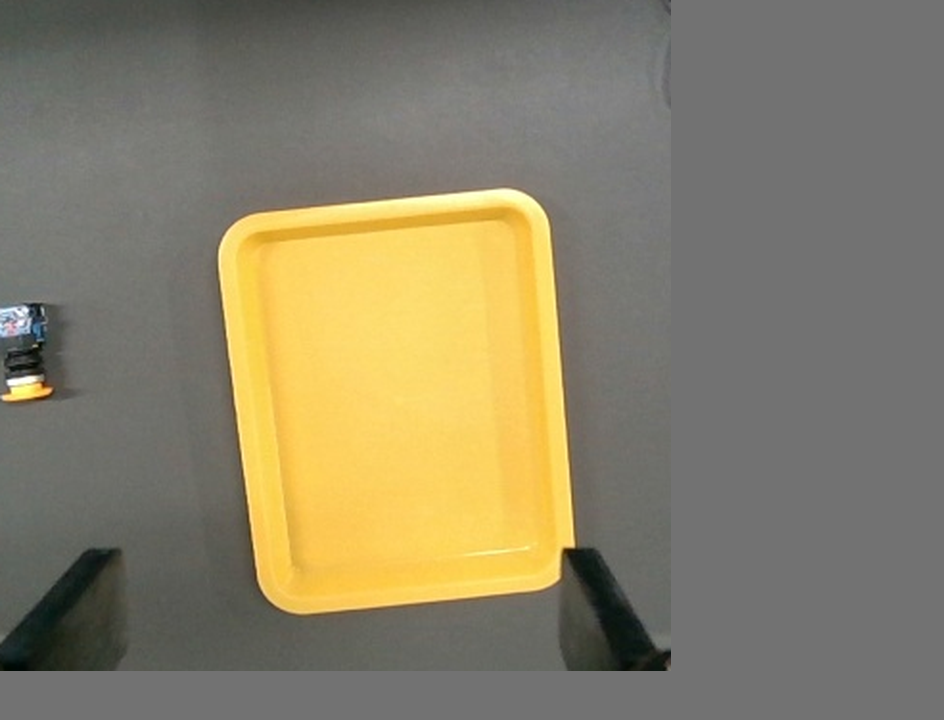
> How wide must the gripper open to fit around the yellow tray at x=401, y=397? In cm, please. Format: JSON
{"answer_cm": 26.7}
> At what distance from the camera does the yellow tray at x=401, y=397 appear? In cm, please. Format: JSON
{"answer_cm": 63.1}
